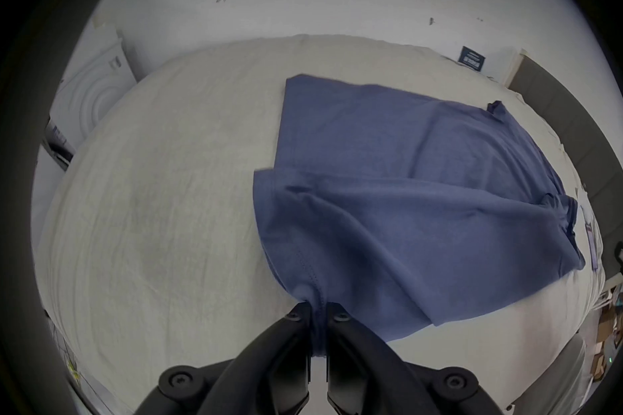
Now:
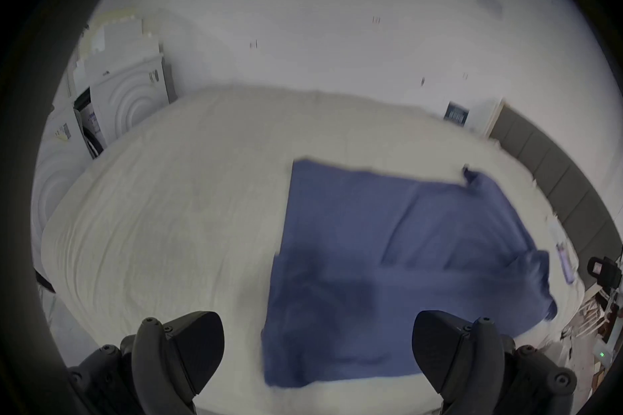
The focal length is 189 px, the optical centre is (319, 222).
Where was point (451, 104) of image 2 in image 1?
[465, 48]
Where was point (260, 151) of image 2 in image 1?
[217, 115]
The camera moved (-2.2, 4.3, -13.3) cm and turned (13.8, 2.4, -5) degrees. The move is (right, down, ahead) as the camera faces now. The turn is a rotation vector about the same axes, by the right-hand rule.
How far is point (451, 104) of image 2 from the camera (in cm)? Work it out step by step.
Same point in image 1: (465, 48)
Lens distortion: too large to triangulate
Depth by eye ≈ 85.3 cm
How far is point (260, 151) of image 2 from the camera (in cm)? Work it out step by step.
Same point in image 1: (217, 115)
Lens distortion: too large to triangulate
Depth by eye ≈ 39.0 cm
